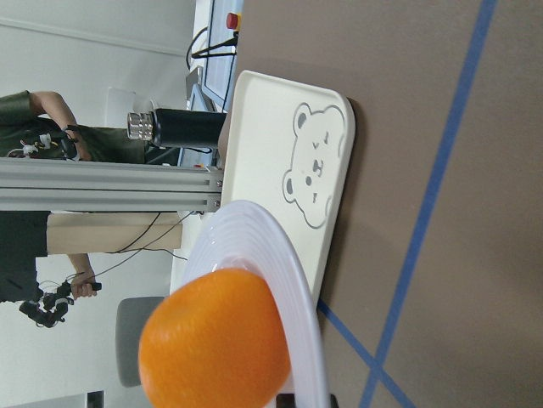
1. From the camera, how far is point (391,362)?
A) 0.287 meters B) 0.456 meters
A)
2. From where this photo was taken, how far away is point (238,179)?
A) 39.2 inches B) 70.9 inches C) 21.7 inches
C)
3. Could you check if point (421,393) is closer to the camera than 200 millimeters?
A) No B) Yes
A)
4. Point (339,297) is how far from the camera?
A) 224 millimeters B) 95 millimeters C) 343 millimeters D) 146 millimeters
C)
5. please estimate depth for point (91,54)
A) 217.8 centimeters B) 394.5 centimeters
A)
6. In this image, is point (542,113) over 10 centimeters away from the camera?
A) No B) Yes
B)
